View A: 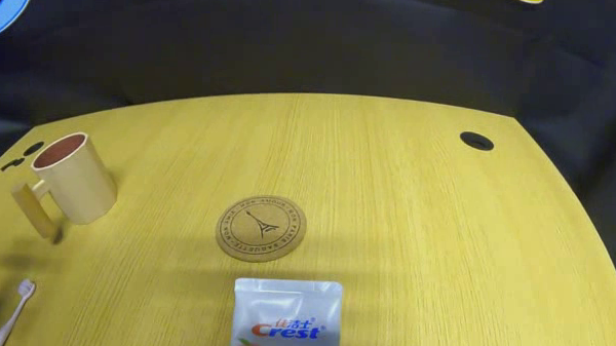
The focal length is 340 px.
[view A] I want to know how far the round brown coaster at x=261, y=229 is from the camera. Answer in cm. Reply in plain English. The depth is 33.4 centimeters.
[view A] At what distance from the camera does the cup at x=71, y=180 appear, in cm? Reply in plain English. 30.1 centimeters, roughly.
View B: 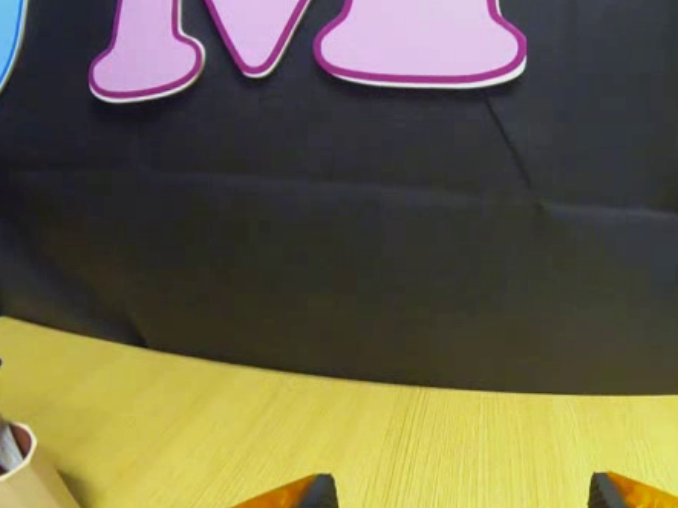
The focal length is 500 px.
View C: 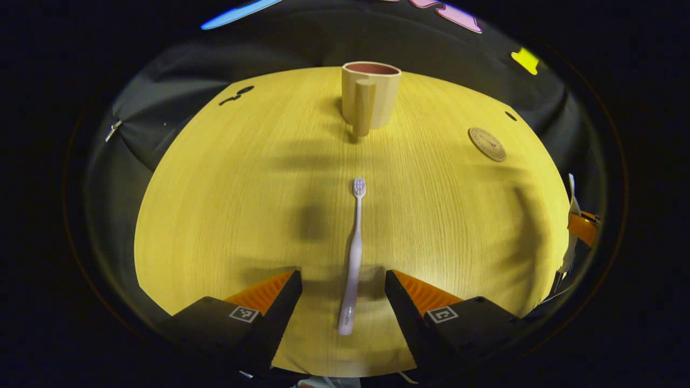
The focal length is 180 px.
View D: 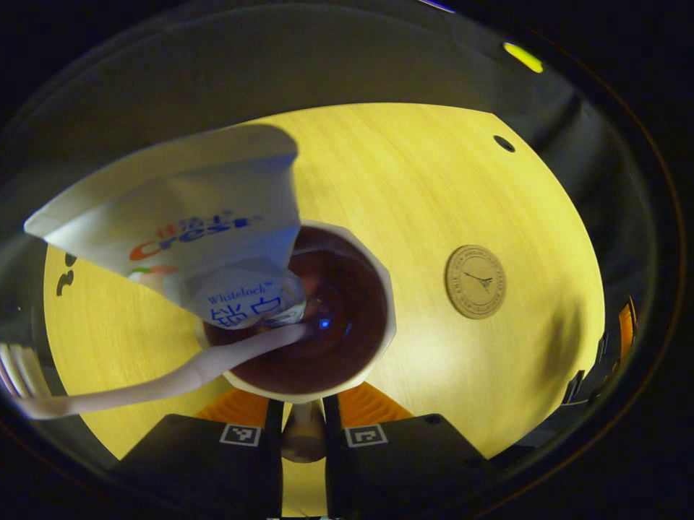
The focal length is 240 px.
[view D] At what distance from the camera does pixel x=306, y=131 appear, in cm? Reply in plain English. I'd estimate 28.3 centimeters.
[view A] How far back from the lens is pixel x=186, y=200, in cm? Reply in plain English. Roughly 37.3 centimeters.
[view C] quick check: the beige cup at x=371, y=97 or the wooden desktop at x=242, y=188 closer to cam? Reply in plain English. I'd say the beige cup.
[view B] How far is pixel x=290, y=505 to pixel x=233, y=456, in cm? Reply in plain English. Best guess: 31.1 centimeters.
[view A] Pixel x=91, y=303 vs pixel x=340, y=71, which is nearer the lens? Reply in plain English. The closer one is pixel x=91, y=303.
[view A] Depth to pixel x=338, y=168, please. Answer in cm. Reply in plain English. That's 43.0 centimeters.
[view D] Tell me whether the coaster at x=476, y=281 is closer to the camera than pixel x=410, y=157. Yep.
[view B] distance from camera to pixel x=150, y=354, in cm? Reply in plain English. Roughly 58.2 centimeters.
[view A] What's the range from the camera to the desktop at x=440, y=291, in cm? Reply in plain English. 27.2 centimeters, roughly.
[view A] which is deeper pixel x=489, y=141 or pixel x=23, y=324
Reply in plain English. Pixel x=489, y=141 lies farther out.
